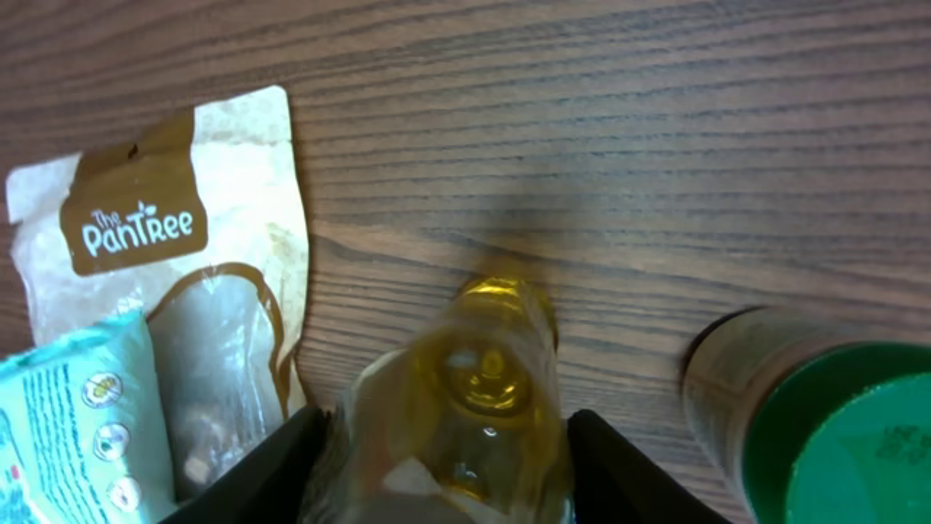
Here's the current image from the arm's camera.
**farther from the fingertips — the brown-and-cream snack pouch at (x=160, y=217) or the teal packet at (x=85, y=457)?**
the brown-and-cream snack pouch

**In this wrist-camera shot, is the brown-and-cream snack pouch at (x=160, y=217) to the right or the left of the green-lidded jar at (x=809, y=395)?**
left

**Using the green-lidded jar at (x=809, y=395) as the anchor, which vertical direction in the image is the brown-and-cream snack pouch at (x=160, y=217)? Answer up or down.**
up

